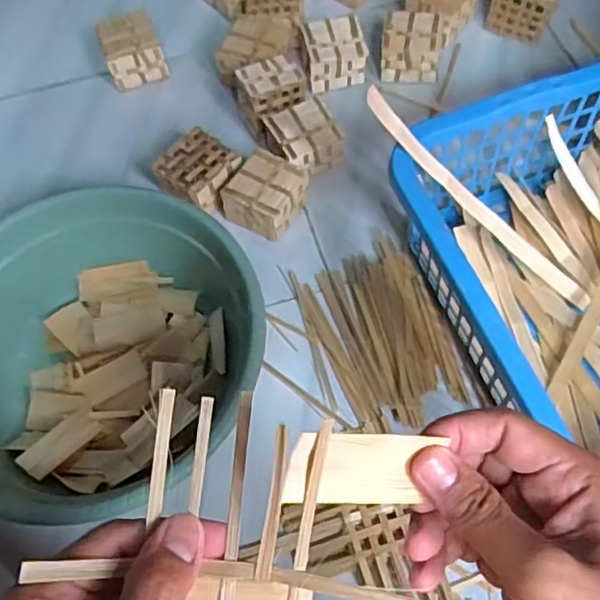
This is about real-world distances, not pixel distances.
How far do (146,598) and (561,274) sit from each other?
530mm

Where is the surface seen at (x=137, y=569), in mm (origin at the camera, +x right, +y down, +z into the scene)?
(-59, 98, 219)

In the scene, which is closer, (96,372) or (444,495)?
(444,495)

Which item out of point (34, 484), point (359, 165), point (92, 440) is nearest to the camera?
point (34, 484)

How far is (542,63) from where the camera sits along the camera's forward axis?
0.761 m

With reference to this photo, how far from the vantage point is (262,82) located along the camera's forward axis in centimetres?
67.5

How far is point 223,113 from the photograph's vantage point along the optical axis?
2.448 feet

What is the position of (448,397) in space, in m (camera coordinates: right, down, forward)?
(0.145, 0.095, 0.587)

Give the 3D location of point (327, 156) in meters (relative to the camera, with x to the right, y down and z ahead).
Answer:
(0.031, -0.161, 0.675)

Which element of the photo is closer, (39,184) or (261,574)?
(261,574)

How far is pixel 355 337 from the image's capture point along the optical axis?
61.1cm

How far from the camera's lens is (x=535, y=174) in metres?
0.670

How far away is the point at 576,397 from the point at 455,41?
19.12 inches

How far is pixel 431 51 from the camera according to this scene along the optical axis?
28.15 inches

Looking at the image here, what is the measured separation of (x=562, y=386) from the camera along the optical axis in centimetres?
57.5

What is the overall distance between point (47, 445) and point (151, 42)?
0.486 metres

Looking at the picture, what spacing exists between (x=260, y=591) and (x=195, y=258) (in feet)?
1.307

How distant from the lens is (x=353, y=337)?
0.611 m

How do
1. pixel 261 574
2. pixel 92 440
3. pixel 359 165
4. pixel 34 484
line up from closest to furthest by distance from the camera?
pixel 261 574 → pixel 34 484 → pixel 92 440 → pixel 359 165

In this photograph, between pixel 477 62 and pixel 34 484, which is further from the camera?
pixel 477 62

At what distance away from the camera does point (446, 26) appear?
751 mm

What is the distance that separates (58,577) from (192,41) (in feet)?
2.344

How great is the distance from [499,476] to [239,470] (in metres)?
0.115
